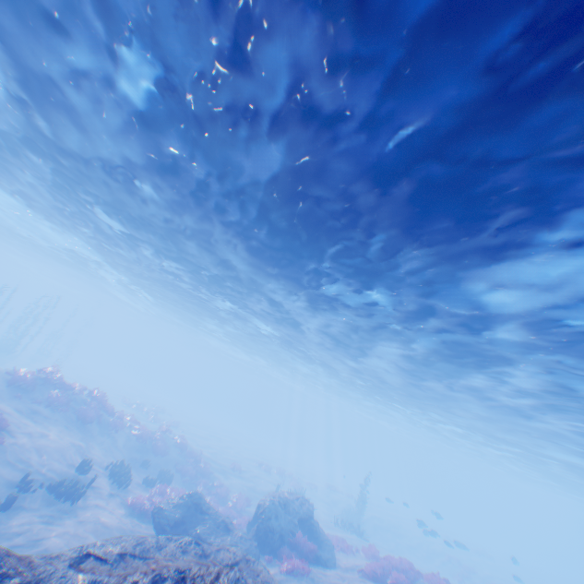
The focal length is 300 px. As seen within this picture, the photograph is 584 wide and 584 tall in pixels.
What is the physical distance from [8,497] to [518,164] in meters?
19.1

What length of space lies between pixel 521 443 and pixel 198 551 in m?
34.0

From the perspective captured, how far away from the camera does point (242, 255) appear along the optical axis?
15357mm

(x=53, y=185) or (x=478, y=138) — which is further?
(x=53, y=185)

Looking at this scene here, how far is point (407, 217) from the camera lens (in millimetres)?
8510

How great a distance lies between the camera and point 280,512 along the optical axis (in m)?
15.4

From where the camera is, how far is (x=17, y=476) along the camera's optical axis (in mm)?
12224

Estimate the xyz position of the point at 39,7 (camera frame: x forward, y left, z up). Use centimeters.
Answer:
(716, 614, 690)

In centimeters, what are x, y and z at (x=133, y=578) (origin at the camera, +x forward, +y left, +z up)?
(482, 260, -470)

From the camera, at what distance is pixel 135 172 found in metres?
12.3

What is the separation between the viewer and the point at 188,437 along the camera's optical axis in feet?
108

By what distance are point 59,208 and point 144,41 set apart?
18.5 meters

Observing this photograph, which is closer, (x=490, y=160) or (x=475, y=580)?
(x=490, y=160)

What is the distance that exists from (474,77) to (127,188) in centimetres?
1392

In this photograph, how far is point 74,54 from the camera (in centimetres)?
802

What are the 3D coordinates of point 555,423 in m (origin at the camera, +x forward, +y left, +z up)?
(19.65, -17.53, -8.77)

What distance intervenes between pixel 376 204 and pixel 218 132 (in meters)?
5.00

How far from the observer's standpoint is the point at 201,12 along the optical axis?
584 centimetres

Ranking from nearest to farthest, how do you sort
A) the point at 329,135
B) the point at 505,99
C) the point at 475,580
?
the point at 505,99
the point at 329,135
the point at 475,580

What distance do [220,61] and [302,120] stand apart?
7.12ft

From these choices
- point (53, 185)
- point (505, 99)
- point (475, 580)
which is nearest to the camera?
point (505, 99)

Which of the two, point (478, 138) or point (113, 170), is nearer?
point (478, 138)

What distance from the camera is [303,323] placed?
21.8m
